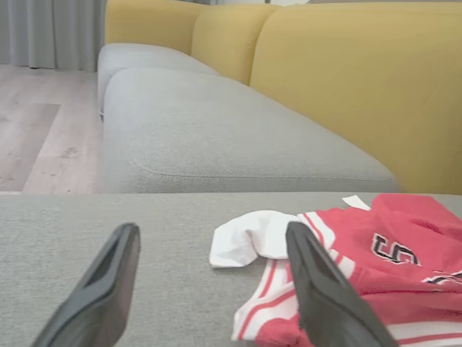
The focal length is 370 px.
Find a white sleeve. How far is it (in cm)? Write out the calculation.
Pixel: (249, 236)
Opposite edges: (249, 213), (257, 255)
Size in pixels = √((257 - 249)² + (255 - 213)²) = 43 px
Real size ≈ 3.5 cm
Depth = focal length · real size / size in pixels = 370 · 3.5 / 43 = 30.1 cm
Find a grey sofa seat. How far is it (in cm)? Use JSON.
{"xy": [198, 136], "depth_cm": 68.8}
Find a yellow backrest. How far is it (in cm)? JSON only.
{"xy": [444, 83], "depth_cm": 69.4}
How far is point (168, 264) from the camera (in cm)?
28.6
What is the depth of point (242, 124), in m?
0.78
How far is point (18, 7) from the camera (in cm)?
299.3
